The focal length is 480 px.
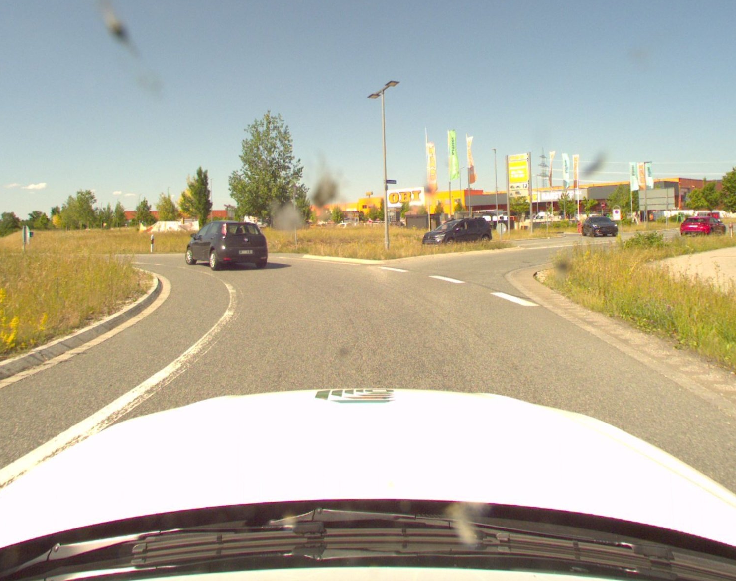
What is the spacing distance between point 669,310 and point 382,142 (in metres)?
15.0

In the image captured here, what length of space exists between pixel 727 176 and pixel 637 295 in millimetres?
30292

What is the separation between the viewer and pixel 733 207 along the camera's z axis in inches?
1162

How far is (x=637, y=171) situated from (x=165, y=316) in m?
82.4

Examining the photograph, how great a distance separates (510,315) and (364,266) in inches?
315

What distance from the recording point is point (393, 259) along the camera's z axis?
57.6 feet

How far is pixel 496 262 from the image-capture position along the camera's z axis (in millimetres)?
17154

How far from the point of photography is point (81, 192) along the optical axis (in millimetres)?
55374

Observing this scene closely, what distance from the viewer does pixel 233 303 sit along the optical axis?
8410mm

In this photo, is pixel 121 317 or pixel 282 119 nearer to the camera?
pixel 121 317

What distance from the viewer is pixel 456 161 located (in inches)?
1658

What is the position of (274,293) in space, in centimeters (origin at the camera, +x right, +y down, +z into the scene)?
(-185, 3, 946)

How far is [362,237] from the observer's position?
3202cm

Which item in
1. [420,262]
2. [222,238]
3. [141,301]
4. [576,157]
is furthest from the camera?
[576,157]

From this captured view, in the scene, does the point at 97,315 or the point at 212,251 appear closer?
the point at 97,315

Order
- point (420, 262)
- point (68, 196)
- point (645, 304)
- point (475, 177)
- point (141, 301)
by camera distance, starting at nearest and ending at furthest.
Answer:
point (645, 304) → point (141, 301) → point (420, 262) → point (475, 177) → point (68, 196)

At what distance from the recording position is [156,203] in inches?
2773

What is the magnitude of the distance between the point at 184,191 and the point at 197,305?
196 ft

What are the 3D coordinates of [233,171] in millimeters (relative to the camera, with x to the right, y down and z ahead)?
(-11808, -10242, 40422)

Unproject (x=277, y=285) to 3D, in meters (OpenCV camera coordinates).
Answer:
(-2.03, -0.13, 10.70)

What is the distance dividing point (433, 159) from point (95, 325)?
3670 centimetres

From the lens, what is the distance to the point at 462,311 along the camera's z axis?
7.72 metres

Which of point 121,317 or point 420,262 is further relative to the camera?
point 420,262
